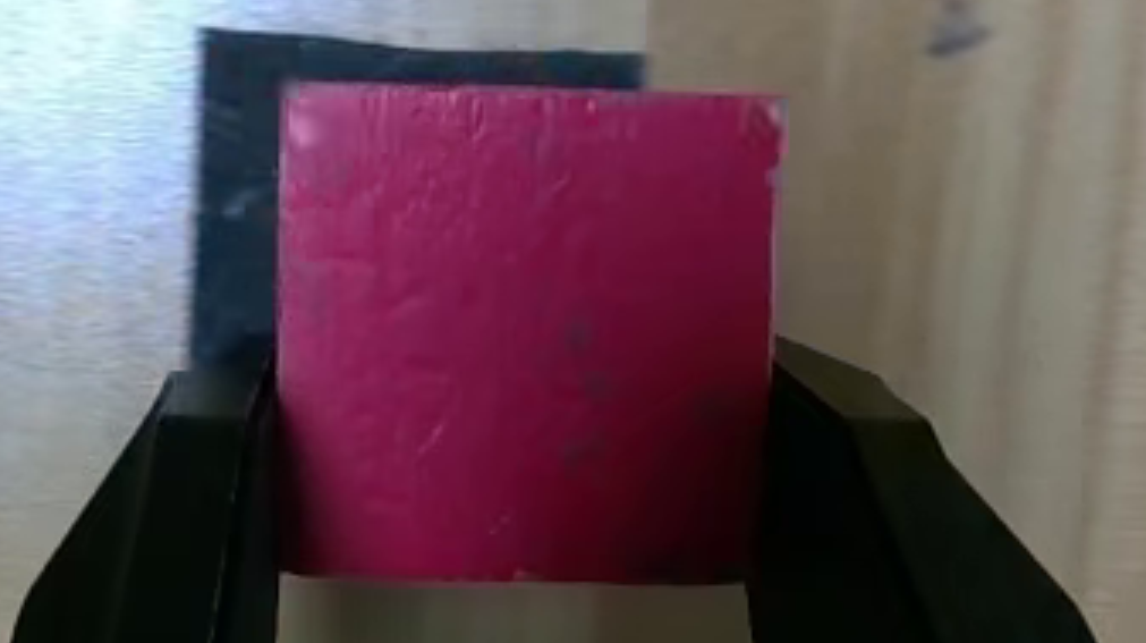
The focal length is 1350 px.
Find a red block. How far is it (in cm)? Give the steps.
Pixel: (528, 338)
Endpoints: (275, 331), (768, 342)
Size in pixels = sqrt((768 - 275)**2 + (342 - 331)**2) = 493 px
Real size ~ 4.1 cm
Distance from the camera = focal length * real size / size in pixels = 1350 * 4.1 / 493 = 11.2 cm
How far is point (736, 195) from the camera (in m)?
0.110
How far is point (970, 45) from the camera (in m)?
0.144
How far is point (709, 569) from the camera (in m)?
0.114
